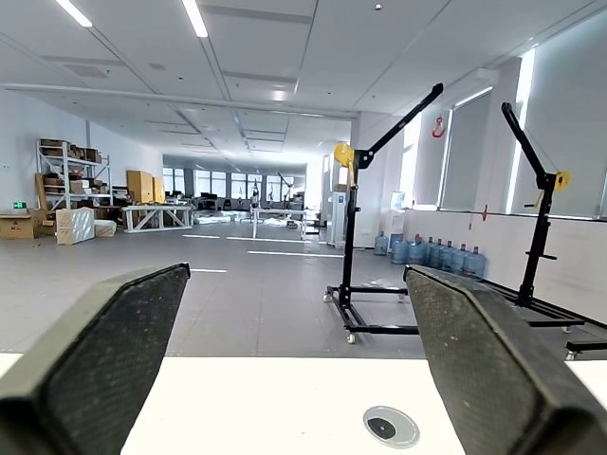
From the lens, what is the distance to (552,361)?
51 millimetres

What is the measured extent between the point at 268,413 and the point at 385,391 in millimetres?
152

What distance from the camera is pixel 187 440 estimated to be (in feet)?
0.94

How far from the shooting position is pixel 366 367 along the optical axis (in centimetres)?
42.1

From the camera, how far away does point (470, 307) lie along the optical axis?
65mm

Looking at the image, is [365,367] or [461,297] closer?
[461,297]

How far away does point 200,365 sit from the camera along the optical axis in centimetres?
40.6

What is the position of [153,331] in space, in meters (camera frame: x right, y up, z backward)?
(-0.040, -0.022, -0.076)

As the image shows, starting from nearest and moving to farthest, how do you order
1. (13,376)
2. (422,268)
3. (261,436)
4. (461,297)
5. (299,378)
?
(13,376)
(461,297)
(422,268)
(261,436)
(299,378)

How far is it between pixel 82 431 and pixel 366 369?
416 mm

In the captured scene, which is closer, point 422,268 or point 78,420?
point 78,420

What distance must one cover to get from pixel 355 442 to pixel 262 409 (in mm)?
108

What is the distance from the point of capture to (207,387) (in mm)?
363

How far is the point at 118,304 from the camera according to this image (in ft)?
0.20

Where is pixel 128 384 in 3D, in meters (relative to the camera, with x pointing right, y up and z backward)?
(-0.040, -0.031, -0.065)

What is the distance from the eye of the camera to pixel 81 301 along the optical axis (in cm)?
6.1

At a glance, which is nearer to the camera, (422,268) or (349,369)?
(422,268)

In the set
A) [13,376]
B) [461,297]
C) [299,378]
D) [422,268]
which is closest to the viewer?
[13,376]

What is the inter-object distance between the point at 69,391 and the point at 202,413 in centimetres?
32.3

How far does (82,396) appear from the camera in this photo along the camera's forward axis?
51mm

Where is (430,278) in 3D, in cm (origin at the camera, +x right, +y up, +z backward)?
(3.6, -0.8, -8.2)

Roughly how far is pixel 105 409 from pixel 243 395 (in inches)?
12.99
